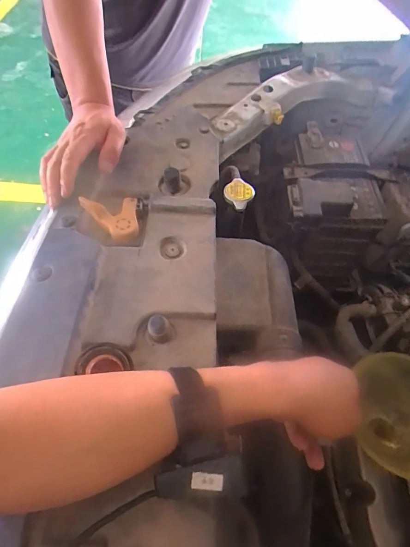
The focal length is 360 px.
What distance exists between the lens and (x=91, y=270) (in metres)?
0.398

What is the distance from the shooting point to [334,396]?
29.6 centimetres

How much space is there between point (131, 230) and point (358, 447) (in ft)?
1.315

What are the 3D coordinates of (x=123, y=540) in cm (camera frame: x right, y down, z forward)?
(-6.5, 21.1, 28.3)

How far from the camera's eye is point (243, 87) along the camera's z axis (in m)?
0.682

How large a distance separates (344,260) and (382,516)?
39.6 centimetres

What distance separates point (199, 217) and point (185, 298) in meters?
0.126

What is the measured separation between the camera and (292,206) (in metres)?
0.557

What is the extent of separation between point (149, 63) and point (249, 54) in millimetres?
235

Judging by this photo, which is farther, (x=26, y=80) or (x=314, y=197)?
(x=26, y=80)

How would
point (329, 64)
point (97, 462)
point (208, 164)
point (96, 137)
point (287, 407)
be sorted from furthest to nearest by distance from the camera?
point (329, 64) > point (208, 164) > point (96, 137) > point (287, 407) > point (97, 462)

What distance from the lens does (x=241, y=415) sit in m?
0.277

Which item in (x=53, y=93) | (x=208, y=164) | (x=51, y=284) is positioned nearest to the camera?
(x=51, y=284)

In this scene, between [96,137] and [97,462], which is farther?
[96,137]

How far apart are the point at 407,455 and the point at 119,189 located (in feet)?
1.586

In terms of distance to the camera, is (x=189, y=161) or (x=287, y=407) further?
(x=189, y=161)

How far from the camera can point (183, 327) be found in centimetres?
38.3

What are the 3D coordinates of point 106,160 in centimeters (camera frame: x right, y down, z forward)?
(-13.6, -15.7, 49.4)

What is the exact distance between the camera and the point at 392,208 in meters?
0.784

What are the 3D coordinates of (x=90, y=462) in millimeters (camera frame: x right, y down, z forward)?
(-80, 132, 249)

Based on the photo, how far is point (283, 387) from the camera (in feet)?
0.933

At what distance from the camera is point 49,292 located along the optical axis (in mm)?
385

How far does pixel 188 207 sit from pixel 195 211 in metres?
0.012
